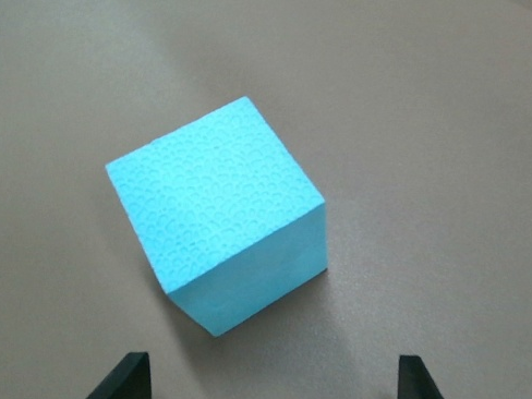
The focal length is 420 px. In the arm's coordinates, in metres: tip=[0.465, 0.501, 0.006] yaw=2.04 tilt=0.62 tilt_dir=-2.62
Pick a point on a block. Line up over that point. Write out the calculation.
Block: pixel (224, 209)
Where the gripper would land: (281, 370)
Offset right in the image ≈ -0.015 m
Offset up in the image ≈ 0.044 m
Image right, in the arm's axes = (cos(yaw), sin(yaw)) = (cos(2.04), sin(2.04)) = (-0.452, 0.892)
Image up, in the arm's axes = (-sin(yaw), cos(yaw)) = (-0.892, -0.452)
Move = offset right * image right + offset up * image up = -0.015 * (-0.452, 0.892) + 0.044 * (-0.892, -0.452) = (-0.032, -0.033) m
Goal = tip + move = (0.465, 0.501) + (-0.032, -0.033) = (0.433, 0.468) m
Length of the move = sqrt((-0.032)^2 + (-0.033)^2) = 0.046 m
Already lined up (within 0.02 m)? 0.046 >= 0.02, so no
